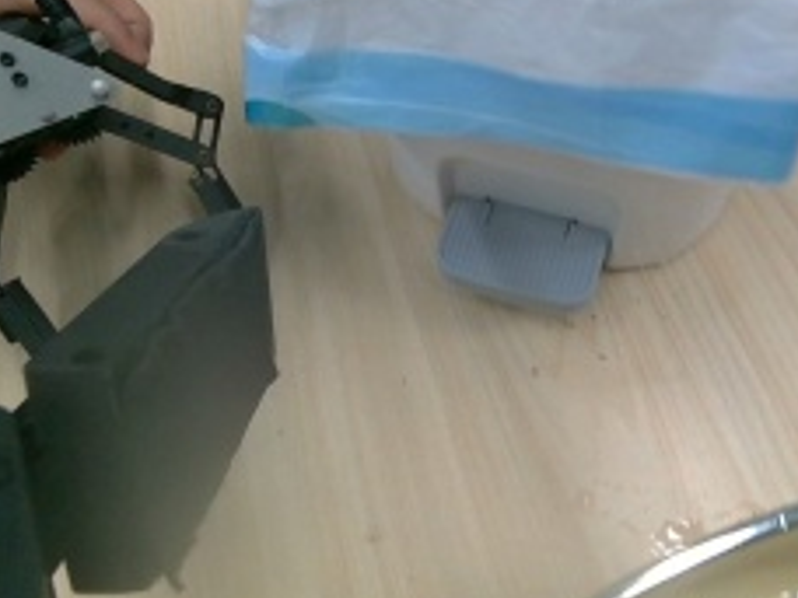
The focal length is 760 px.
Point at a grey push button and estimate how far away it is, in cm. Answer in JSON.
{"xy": [519, 253], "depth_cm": 31.5}
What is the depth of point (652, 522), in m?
0.286
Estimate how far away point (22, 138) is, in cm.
27.0
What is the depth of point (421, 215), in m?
0.360
